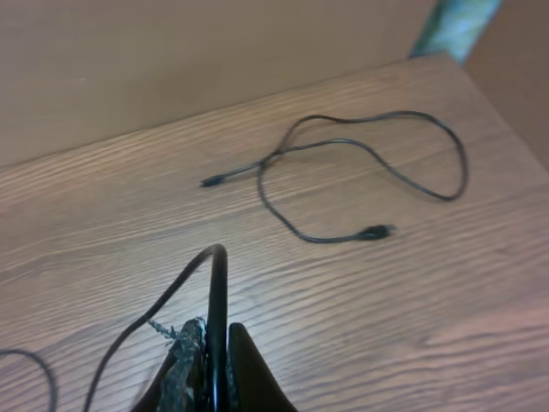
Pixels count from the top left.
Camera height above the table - 42.9 cm
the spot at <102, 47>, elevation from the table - 14.7 cm
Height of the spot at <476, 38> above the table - 4.3 cm
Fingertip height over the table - 32.9 cm
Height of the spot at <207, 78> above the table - 6.3 cm
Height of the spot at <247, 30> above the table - 12.2 cm
